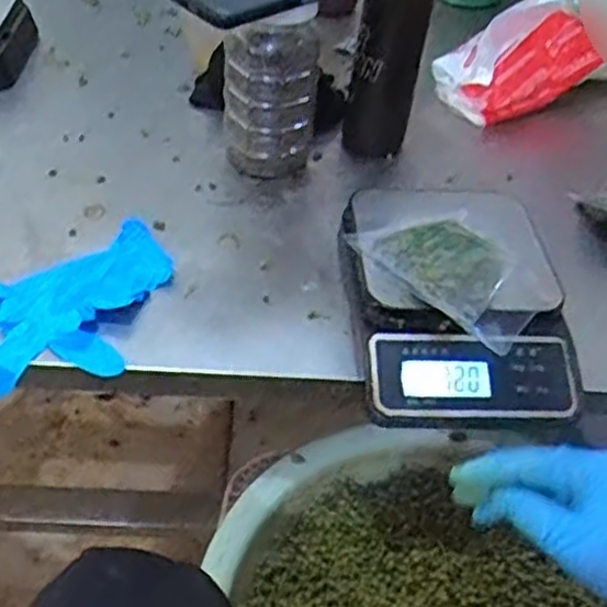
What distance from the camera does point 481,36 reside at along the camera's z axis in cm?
81.1

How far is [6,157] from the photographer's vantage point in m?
0.734

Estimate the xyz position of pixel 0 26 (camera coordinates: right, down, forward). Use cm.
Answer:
(-30.7, -28.0, 80.8)

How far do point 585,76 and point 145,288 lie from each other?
0.562 m

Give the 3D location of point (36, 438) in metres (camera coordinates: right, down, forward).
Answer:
(-0.346, 0.175, 1.031)

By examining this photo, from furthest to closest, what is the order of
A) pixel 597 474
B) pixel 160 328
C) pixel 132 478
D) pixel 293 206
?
pixel 132 478 > pixel 293 206 > pixel 160 328 > pixel 597 474

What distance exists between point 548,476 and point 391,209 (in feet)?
0.906

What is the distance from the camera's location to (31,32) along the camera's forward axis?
2.894 feet

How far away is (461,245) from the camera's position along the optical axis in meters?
0.551

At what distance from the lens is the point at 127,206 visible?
2.262ft

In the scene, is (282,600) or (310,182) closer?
(282,600)

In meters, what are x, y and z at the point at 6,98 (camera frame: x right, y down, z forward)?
(-0.301, -0.207, 0.807)

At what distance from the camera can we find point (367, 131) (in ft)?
2.596

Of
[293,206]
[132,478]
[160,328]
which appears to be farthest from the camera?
[132,478]

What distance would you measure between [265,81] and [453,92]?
0.240 m

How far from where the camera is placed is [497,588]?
2.034 ft

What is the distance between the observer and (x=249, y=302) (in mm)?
618

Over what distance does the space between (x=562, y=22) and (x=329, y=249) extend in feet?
1.233

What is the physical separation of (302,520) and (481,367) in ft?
0.671

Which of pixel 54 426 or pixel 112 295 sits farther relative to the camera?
pixel 54 426

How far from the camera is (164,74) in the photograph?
2.847ft
